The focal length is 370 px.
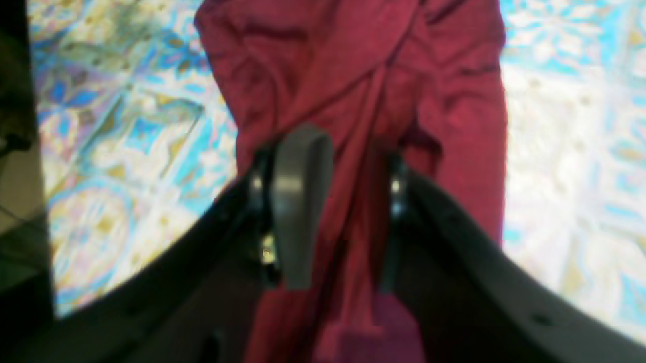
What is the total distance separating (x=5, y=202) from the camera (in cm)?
123.4

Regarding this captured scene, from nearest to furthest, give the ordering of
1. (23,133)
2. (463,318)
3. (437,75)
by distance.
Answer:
(463,318), (437,75), (23,133)

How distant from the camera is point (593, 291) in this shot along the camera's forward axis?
0.209 m

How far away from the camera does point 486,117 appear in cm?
25.1

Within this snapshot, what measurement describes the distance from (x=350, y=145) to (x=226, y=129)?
103mm

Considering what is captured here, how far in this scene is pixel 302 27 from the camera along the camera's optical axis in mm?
296

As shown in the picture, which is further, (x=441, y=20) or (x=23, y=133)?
(x=23, y=133)

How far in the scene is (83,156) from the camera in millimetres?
308

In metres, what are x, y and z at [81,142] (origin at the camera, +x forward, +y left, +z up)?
(0.313, 0.203, 0.033)

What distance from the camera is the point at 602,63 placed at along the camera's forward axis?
0.250m

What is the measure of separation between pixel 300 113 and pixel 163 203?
125mm

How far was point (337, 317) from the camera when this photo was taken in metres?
0.224

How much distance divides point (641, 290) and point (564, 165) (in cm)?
8.3

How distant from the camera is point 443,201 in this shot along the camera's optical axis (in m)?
0.084

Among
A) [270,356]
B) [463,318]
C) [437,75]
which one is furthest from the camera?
[437,75]

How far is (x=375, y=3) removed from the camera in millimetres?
289

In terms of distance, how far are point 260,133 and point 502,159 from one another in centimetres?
17.3

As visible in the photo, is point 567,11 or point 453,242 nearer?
point 453,242

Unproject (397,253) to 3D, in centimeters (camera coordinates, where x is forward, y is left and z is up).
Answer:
(9.3, -1.9, -1.8)

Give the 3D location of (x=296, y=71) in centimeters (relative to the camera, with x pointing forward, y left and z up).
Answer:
(28.6, 2.0, 8.6)

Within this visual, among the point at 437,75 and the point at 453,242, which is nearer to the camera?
the point at 453,242

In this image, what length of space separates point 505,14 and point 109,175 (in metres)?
0.335

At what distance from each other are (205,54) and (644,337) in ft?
1.197
